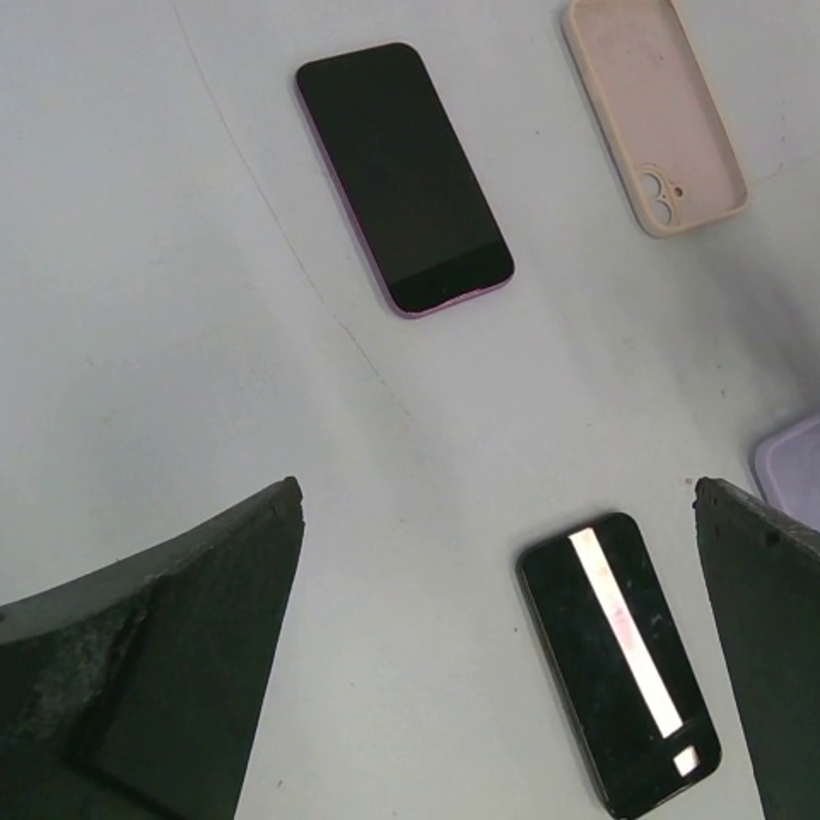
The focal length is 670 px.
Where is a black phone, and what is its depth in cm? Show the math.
Pixel: (388, 140)
Edge pixels: (348, 53), (461, 299)
Size in the image = sqrt((461 - 348)^2 + (299 - 53)^2) = 271 px
True size ≈ 14.4 cm
Depth = focal length * true size / size in the image = 670 * 14.4 / 271 = 35.6 cm
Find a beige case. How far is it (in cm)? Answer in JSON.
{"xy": [639, 67], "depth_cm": 40.3}
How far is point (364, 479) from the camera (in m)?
0.329
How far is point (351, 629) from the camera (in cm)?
31.8
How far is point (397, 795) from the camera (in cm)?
31.4
